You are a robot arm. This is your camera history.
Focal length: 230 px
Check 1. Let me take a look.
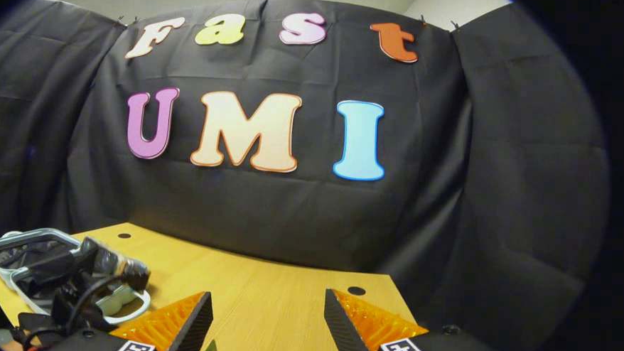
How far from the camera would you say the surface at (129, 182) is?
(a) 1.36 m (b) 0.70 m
(b)
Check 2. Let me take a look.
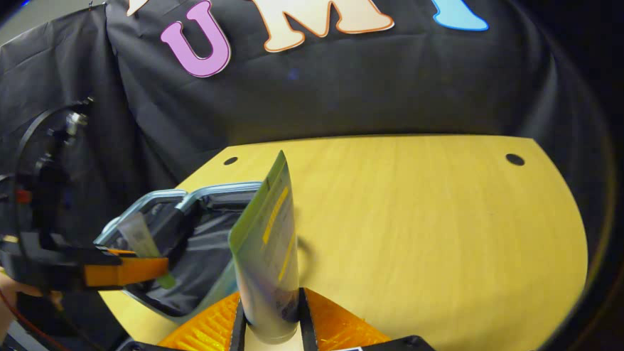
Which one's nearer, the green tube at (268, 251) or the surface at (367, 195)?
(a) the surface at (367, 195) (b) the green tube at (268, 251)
(b)
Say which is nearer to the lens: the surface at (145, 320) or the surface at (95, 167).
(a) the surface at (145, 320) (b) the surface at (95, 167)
(a)
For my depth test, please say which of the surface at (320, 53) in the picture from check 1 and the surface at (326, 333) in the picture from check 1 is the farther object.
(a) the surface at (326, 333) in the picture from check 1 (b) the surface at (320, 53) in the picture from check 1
(b)
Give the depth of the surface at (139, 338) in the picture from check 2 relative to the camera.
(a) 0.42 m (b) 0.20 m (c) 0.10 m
(b)
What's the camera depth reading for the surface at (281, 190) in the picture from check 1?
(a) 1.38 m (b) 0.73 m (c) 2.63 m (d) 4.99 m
(b)
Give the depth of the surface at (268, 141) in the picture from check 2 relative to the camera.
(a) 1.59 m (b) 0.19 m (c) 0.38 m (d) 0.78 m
(d)
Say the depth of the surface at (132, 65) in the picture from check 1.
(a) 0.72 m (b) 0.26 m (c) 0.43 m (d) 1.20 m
(a)
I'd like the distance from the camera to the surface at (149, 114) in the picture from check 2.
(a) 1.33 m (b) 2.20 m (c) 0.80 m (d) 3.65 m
(c)
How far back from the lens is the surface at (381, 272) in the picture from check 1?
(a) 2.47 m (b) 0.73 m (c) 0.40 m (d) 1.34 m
(b)
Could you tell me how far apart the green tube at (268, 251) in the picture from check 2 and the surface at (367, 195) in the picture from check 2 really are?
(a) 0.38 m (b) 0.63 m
(a)
